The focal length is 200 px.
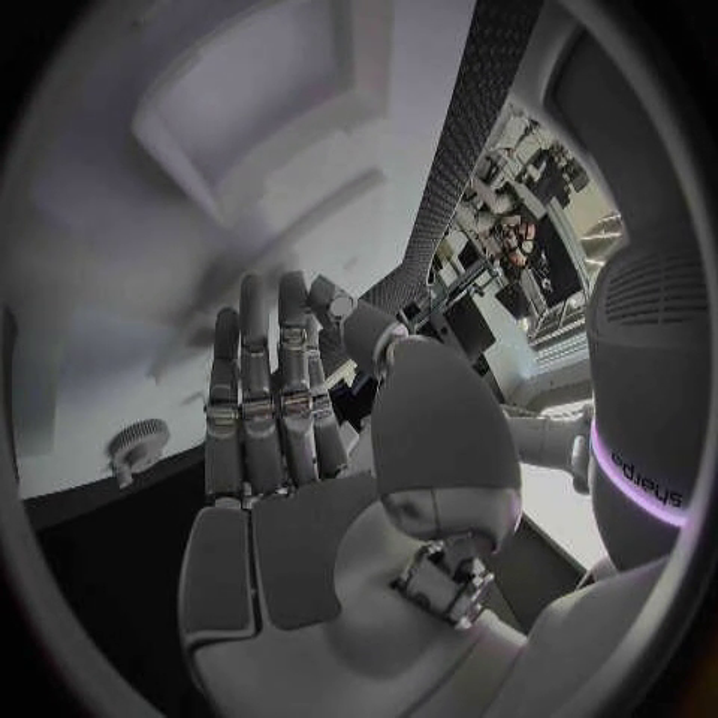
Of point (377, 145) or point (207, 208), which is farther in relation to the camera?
point (377, 145)

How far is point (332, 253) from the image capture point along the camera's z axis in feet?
0.46

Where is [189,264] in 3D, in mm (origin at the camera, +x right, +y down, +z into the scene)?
(-71, -33, 66)

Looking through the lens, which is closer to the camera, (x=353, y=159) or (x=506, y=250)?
(x=353, y=159)

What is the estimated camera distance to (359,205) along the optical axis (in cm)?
11.3

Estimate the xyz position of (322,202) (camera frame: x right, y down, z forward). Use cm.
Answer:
(-1.6, -6.5, 9.3)

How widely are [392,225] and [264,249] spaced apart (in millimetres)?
115

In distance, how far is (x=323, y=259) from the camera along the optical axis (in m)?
0.14

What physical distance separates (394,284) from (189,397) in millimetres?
311

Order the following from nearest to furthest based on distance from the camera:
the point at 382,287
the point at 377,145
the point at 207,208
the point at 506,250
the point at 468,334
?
the point at 207,208 < the point at 377,145 < the point at 382,287 < the point at 468,334 < the point at 506,250

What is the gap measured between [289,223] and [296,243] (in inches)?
0.60

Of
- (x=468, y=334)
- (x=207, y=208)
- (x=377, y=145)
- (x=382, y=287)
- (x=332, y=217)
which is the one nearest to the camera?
(x=207, y=208)

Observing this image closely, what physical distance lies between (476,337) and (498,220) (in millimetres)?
1765

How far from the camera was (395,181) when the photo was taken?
0.11 metres

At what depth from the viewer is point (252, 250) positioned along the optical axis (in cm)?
8.8

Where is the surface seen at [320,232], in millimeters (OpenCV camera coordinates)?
(-20, -61, 112)

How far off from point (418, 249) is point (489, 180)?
8.258 ft

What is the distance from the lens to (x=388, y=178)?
0.11 metres

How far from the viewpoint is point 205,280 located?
80 mm

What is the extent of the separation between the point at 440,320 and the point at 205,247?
1.09m

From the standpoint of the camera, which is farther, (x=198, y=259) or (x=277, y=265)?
(x=277, y=265)

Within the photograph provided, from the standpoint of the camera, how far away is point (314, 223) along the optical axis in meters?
0.10

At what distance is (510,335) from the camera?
2.97 m
